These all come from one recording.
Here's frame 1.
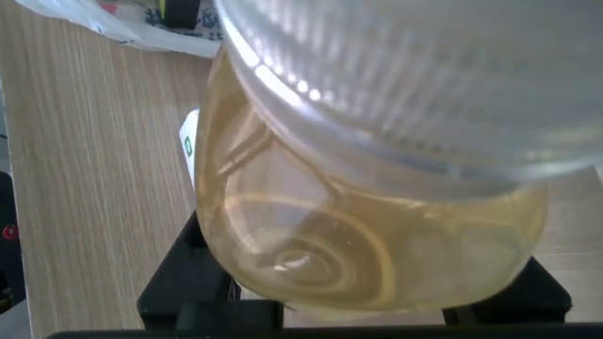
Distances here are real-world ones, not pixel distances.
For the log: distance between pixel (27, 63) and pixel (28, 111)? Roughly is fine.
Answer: About 0.05 metres
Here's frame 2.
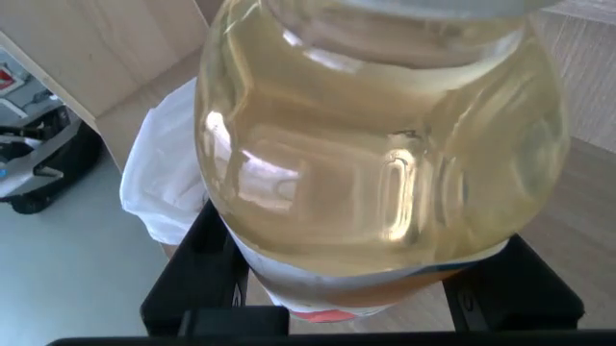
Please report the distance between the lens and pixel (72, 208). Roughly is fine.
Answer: About 1.62 metres
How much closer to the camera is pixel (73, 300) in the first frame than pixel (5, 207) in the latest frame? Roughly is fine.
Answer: 1.48 metres
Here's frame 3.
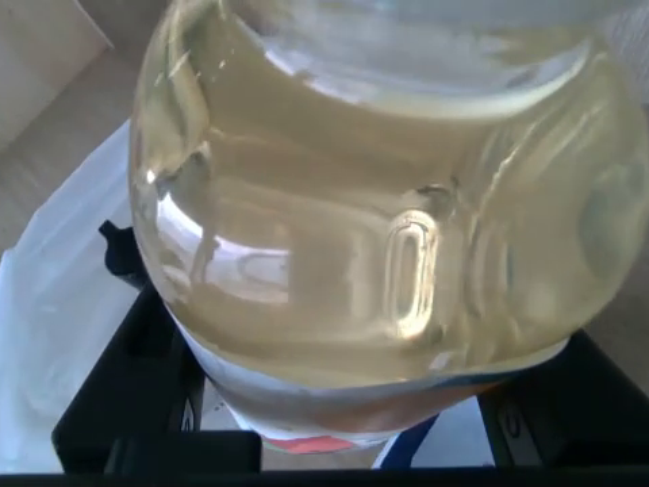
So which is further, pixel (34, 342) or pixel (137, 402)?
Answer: Pixel (34, 342)
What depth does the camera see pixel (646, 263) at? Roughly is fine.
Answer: About 0.31 metres
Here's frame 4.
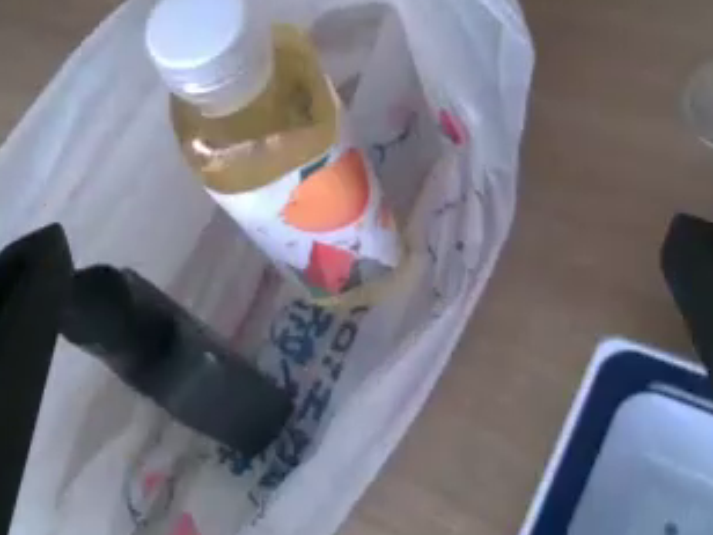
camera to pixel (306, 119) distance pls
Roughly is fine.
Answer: About 0.27 metres
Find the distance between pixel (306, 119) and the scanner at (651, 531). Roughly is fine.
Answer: About 0.19 metres
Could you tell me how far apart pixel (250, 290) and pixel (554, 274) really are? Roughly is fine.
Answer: About 0.16 metres
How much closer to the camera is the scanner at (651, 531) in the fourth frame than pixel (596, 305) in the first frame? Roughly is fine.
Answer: 0.07 metres
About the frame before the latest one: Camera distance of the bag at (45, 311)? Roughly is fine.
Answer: About 0.27 metres
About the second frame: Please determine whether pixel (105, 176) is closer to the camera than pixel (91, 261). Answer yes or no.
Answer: No
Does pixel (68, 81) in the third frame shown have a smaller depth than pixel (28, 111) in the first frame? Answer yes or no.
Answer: No
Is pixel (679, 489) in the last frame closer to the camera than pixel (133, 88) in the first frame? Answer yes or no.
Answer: Yes
